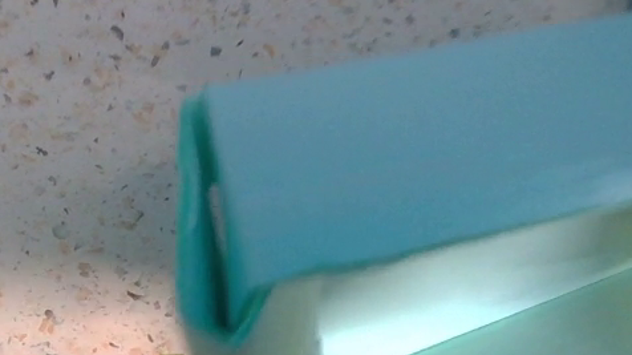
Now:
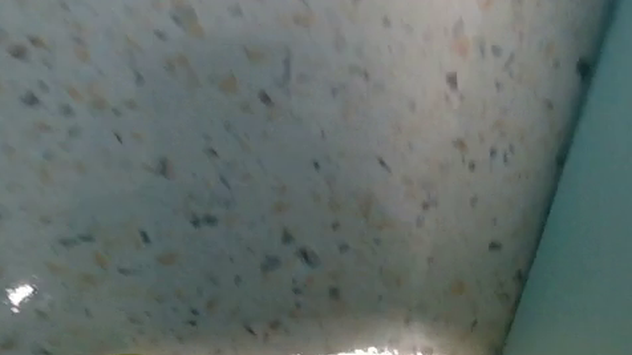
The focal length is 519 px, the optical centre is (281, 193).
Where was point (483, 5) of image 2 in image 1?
out of view
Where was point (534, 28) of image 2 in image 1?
out of view
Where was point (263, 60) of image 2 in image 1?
out of view
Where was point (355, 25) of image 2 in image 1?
out of view
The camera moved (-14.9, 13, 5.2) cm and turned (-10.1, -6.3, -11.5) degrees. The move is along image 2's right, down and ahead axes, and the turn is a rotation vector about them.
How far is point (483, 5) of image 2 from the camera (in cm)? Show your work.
Same point in image 1: out of view, so can't triangulate
Depth ≈ 9.8 cm
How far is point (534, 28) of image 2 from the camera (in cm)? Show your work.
Same point in image 1: out of view, so can't triangulate
Depth ≈ 10.0 cm
